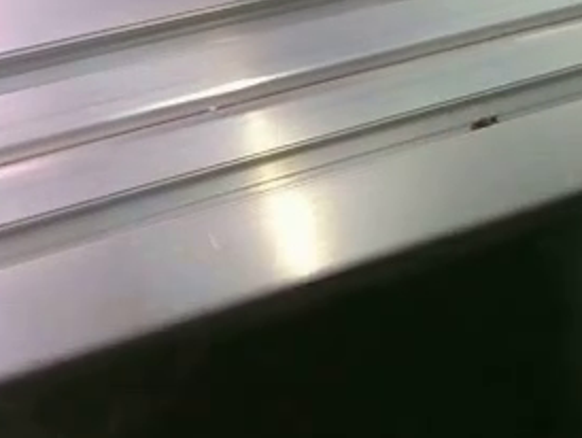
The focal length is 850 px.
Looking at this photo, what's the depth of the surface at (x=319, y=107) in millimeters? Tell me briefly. That's 226 millimeters.
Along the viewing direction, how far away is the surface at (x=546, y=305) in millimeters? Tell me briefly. 216 millimeters from the camera.
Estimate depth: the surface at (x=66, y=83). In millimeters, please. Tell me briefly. Somewhere near 206 millimeters.
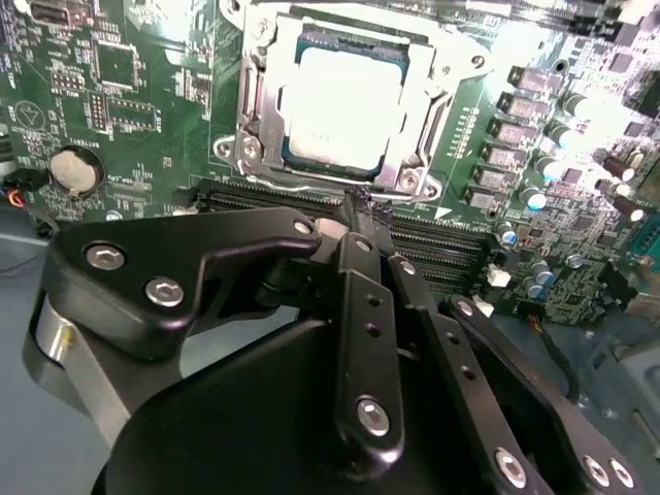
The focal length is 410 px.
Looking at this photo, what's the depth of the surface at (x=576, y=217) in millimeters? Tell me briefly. That's 192 millimeters.
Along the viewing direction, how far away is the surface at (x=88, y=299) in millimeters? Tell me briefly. 67 millimeters from the camera.
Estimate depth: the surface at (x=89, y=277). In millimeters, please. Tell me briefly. Somewhere near 67 millimeters.
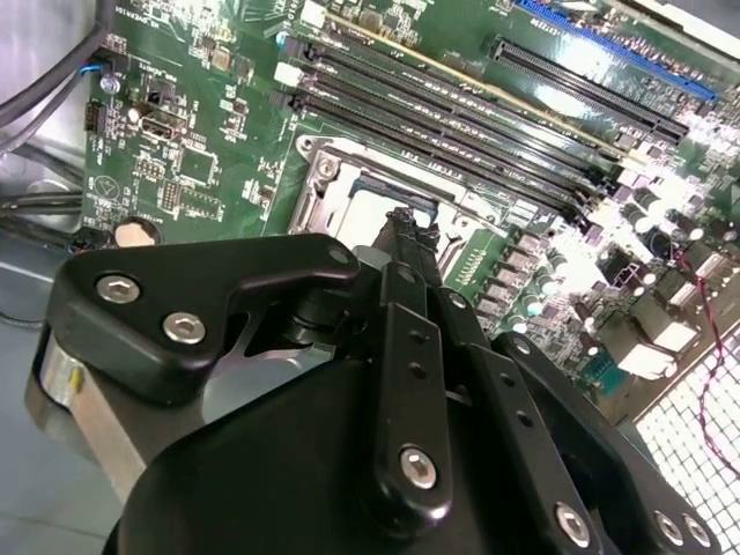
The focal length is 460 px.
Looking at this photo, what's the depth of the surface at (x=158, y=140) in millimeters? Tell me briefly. That's 213 millimeters.
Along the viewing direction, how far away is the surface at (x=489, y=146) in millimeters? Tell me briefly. 204 millimeters from the camera.
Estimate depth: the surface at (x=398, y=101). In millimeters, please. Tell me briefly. Somewhere near 196 millimeters.
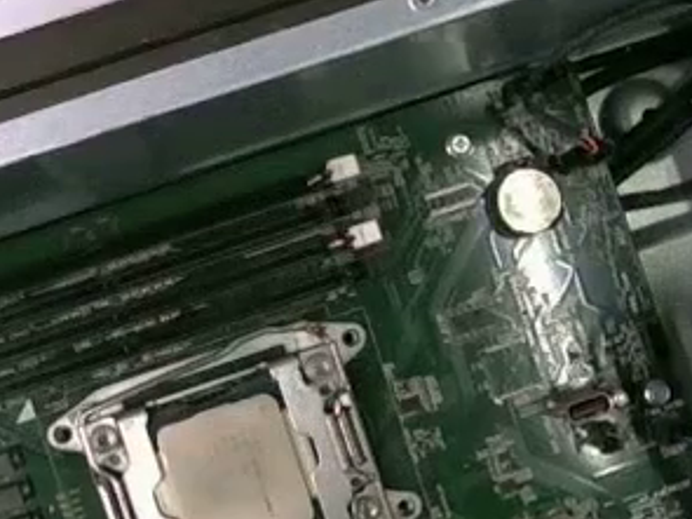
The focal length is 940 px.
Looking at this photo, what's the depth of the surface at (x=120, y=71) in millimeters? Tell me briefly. That's 142 millimeters.
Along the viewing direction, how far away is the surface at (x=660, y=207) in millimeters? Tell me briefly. 331 millimeters from the camera.
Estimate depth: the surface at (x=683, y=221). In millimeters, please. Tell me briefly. Somewhere near 331 millimeters.
